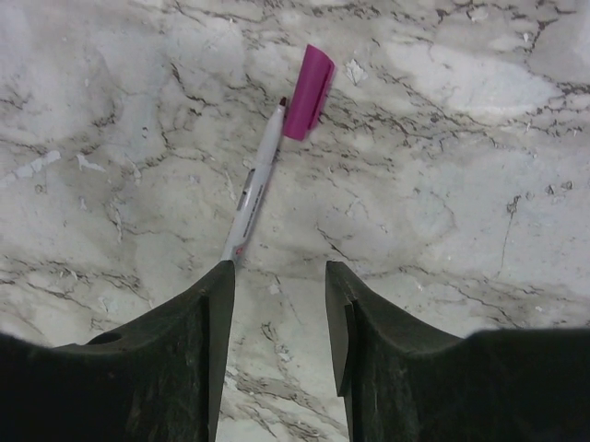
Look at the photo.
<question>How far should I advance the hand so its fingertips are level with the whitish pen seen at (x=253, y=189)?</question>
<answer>The remaining forward travel before the fingers are even with the whitish pen seen at (x=253, y=189) is 5.0 cm.</answer>
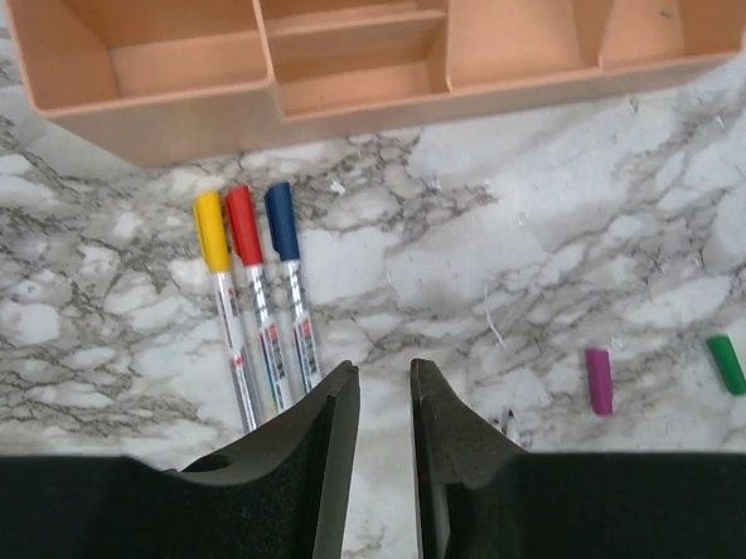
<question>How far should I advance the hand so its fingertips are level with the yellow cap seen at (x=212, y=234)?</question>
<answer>The remaining forward travel before the fingers are even with the yellow cap seen at (x=212, y=234) is 11.1 cm.</answer>
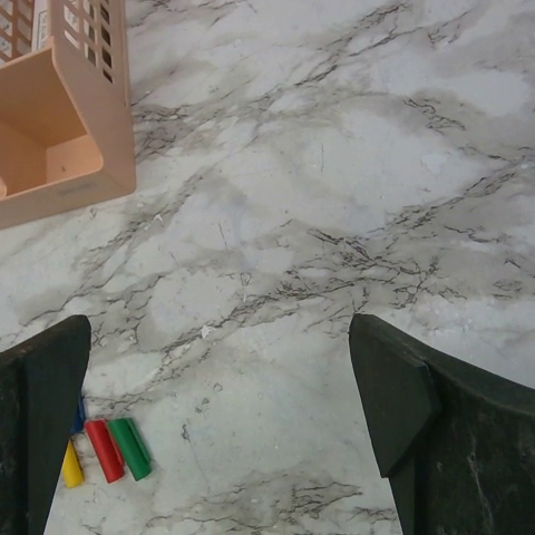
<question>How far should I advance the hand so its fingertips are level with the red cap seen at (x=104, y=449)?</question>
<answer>The remaining forward travel before the fingers are even with the red cap seen at (x=104, y=449) is 1.1 cm.</answer>
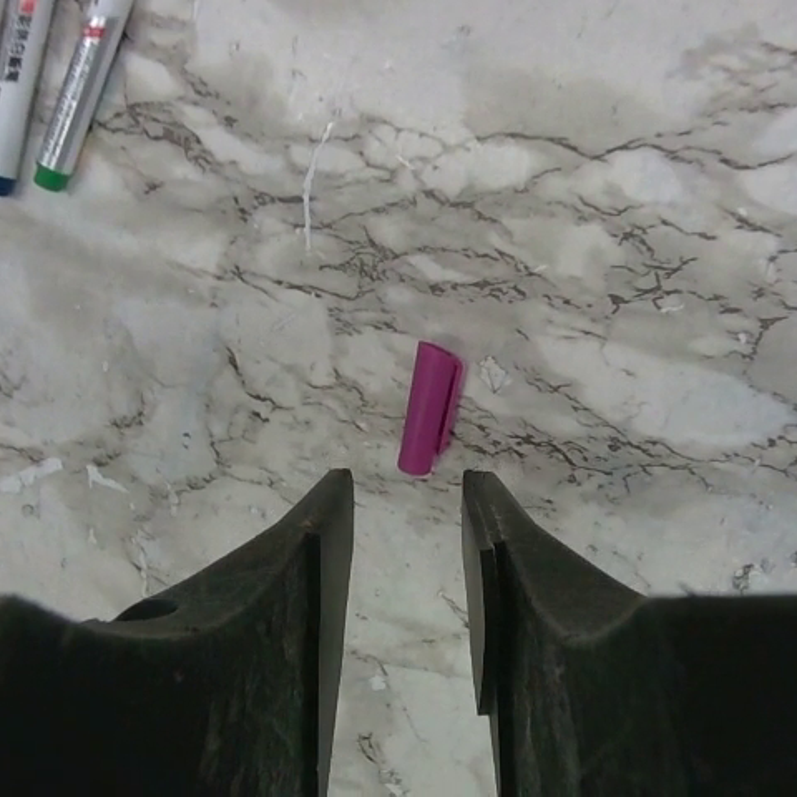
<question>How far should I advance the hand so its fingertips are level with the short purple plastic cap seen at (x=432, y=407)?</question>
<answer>The remaining forward travel before the fingers are even with the short purple plastic cap seen at (x=432, y=407) is 4.7 cm.</answer>
